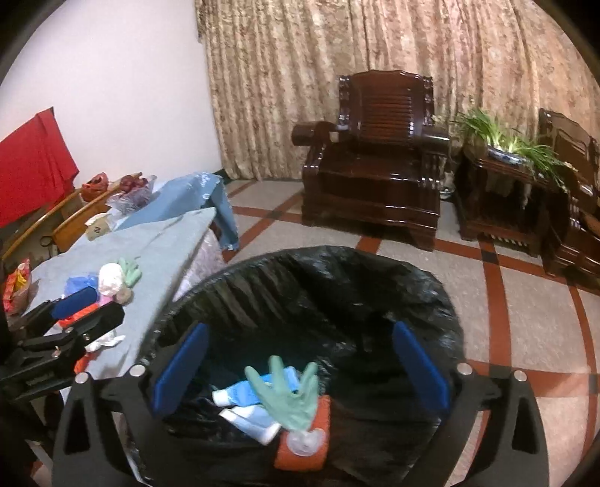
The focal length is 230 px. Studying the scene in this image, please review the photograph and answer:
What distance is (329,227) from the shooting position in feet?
4.564

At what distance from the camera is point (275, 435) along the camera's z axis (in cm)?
23.5

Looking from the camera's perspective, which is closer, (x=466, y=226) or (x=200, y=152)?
(x=466, y=226)

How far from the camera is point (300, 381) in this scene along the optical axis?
0.305 m

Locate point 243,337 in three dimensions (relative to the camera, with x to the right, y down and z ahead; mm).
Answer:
(-83, 121, 317)

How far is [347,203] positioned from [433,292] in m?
1.061

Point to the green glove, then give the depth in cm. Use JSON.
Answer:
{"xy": [289, 393], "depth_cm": 27.9}

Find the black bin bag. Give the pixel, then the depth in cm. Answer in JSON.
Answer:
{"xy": [375, 285], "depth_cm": 27.0}

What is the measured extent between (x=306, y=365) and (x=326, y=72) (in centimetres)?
202.9

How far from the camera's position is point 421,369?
7.5cm

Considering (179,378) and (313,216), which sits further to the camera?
(313,216)

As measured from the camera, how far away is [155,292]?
1.003 ft

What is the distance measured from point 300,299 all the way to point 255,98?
2276 mm

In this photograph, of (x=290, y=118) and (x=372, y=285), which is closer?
(x=372, y=285)

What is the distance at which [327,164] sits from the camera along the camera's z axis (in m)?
1.256

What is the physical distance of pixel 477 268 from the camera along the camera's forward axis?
2.988ft

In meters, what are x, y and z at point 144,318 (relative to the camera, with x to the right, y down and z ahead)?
(-0.214, 0.086, 0.257)

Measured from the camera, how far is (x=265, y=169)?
2324 mm

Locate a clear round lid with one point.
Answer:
(304, 444)

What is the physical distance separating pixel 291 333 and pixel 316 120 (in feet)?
6.526
